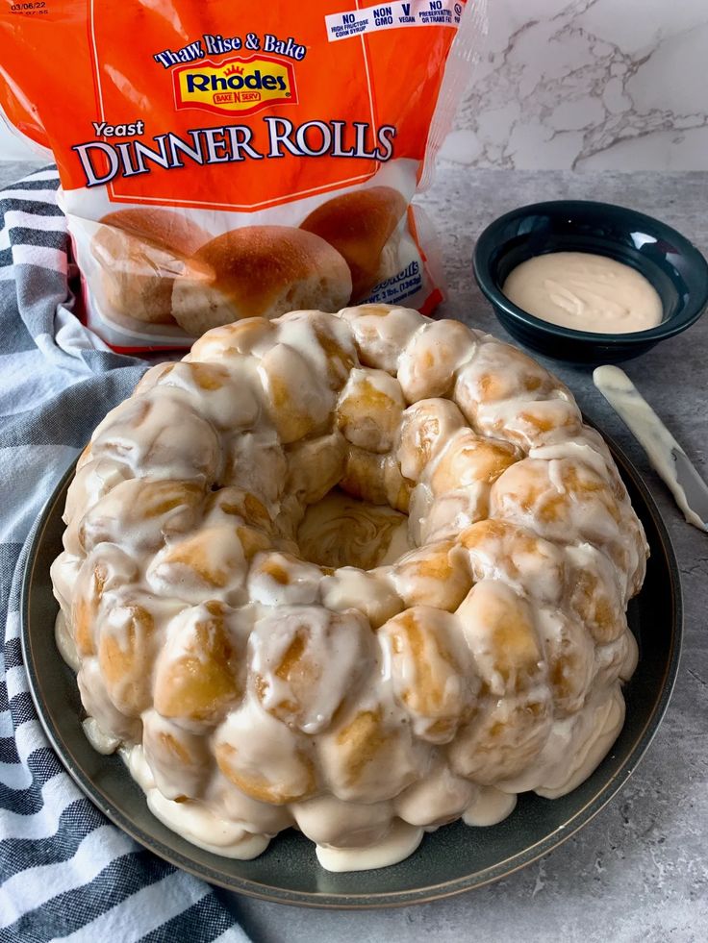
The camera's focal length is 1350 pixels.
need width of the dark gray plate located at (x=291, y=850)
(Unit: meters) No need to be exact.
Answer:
0.25 m
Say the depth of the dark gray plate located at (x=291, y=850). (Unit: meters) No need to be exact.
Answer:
0.57 m
